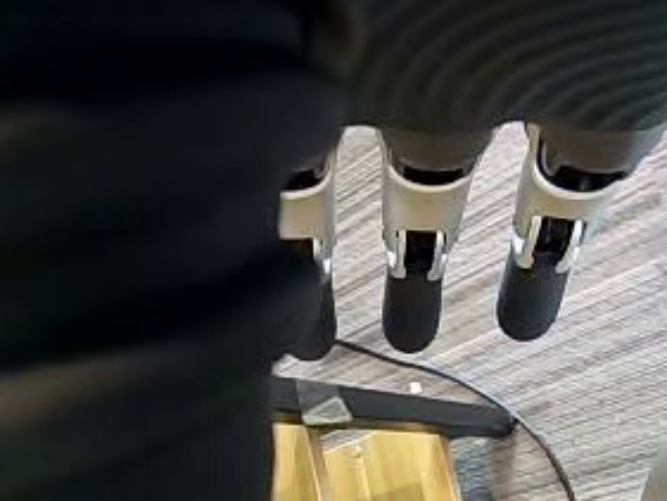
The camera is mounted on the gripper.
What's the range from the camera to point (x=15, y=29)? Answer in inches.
Somewhere near 1.6 in.
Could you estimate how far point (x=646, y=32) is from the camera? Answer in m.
It's about 0.077 m away.
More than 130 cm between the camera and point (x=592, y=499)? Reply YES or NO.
NO
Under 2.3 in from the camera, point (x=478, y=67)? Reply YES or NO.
NO
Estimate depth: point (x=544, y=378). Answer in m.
0.608 m, roughly.
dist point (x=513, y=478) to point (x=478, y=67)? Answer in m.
I get 0.589 m.
